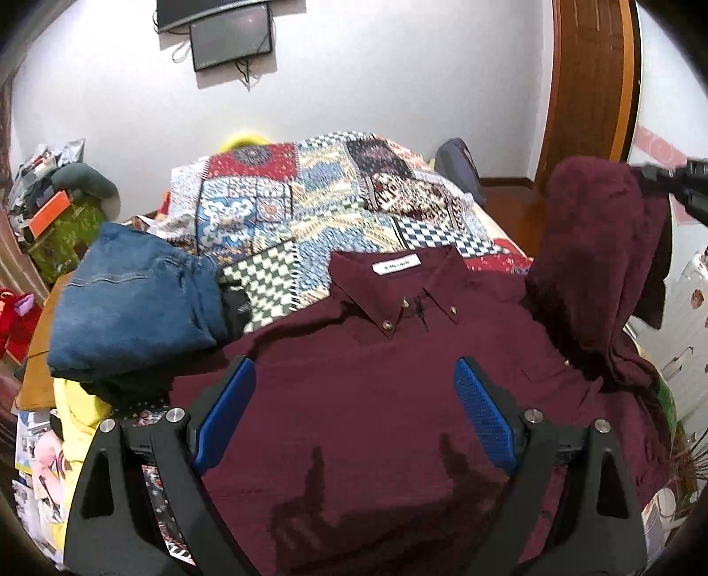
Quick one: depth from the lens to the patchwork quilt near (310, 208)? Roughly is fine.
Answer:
567 mm
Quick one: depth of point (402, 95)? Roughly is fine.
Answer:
1245 mm
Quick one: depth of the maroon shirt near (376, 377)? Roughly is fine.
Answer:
250 mm
